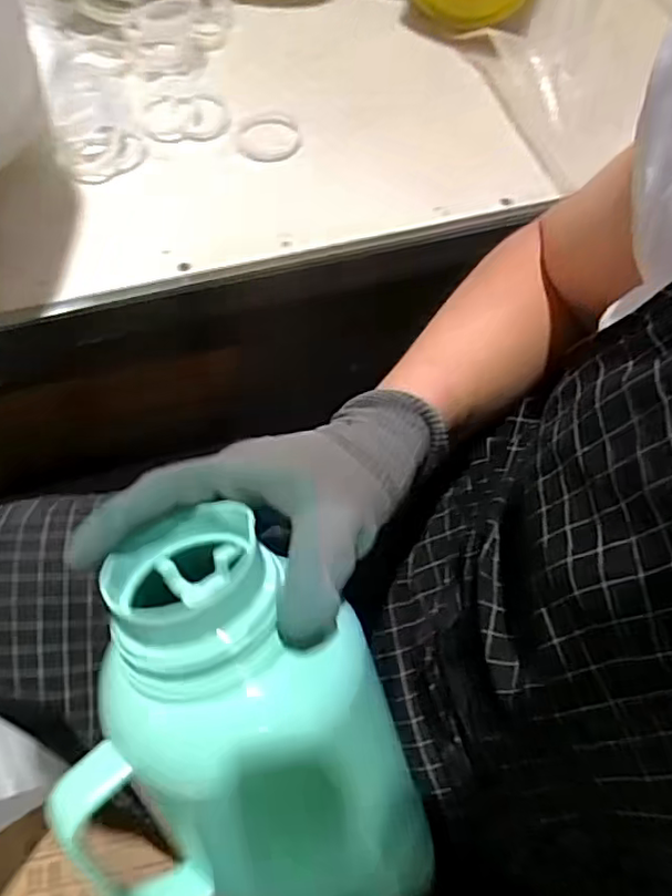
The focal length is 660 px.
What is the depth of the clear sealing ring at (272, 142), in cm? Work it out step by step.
Edge pixels: (235, 139), (302, 139)
Actual span ~ 7.0 cm
Span in pixels = 302 - 235 = 67 px
Depth = focal length * actual span / span in pixels = 660 * 7.0 / 67 = 69.0 cm
